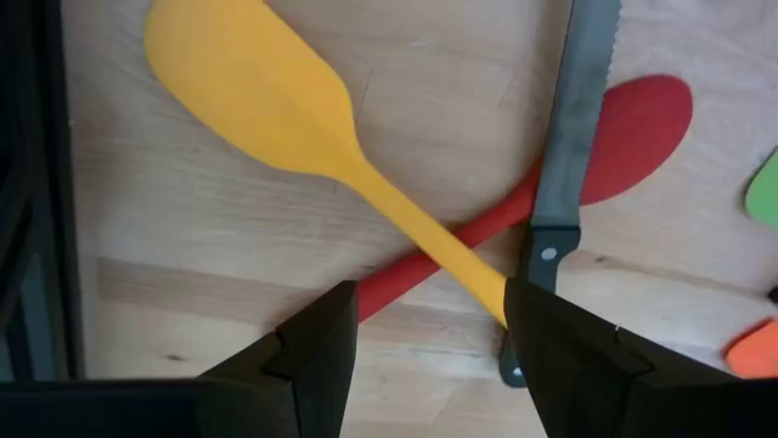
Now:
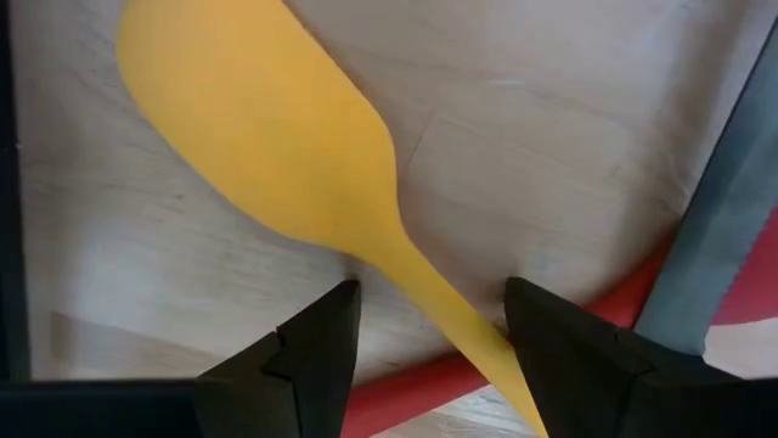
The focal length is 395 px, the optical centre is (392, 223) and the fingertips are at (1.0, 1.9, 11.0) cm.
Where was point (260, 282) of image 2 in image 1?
[261, 211]
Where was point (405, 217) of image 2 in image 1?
[363, 148]
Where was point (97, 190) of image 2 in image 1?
[132, 152]
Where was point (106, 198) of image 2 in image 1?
[139, 158]
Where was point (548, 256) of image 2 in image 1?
[468, 167]
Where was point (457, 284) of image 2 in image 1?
[408, 194]
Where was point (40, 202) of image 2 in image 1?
[86, 166]
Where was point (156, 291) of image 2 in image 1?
[181, 229]
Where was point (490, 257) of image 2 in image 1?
[428, 172]
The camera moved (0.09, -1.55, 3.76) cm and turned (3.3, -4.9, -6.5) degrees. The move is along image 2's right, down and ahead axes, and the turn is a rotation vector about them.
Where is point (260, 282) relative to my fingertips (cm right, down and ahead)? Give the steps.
In image 1: (261, 211)
Lens distortion: small
Without the rotation = (261, 211) rotated by (-3.3, 4.9, 6.5) degrees = (298, 221)
Disparity in y = 221 − 282 = -61 px
Pixels from centre = 221 − 223 = -2 px
Depth = (focal length × move down − pixels from centre × move ahead) ÷ disparity = (395 × (-1.55) − (-2) × 3.76) ÷ (-61) = (-612.25 − (-7.52)) ÷ (-61) = -604.73 ÷ (-61) = 9.9 cm
Right of the camera = (x − centre x) × depth ÷ focal length = (260 − 392) × 9.9 ÷ 395 = -3.3 cm
Down from the camera = (y − centre y) × depth ÷ focal length = (282 − 223) × 9.9 ÷ 395 = 1.5 cm
Offset = (right, down, depth) − fingertips = (-3.3, 1.5, 9.9) − (1.0, 1.9, 11.0) = (-4.3, -0.4, -1.1) cm
If I closed now, would that point be between the fingertips? maybe
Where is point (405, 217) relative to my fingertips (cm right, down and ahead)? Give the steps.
In image 1: (363, 148)
Lens distortion: small
Without the rotation = (363, 148) rotated by (-3.3, 4.9, 6.5) degrees = (404, 171)
Disparity in y = 171 − 217 = -46 px
Pixels from centre = 171 − 223 = -52 px
Depth = (focal length × move down − pixels from centre × move ahead) ÷ disparity = (395 × (-1.55) − (-52) × 3.76) ÷ (-46) = (-612.25 − (-195.52)) ÷ (-46) = -416.73 ÷ (-46) = 9.1 cm
Right of the camera = (x − centre x) × depth ÷ focal length = (405 − 392) × 9.1 ÷ 395 = 0.3 cm
Down from the camera = (y − centre y) × depth ÷ focal length = (217 − 223) × 9.1 ÷ 395 = -0.1 cm
Offset = (right, down, depth) − fingertips = (0.3, -0.1, 9.1) − (1.0, 1.9, 11.0) = (-0.7, -2.0, -1.9) cm
If I closed now, would that point be between the fingertips? no
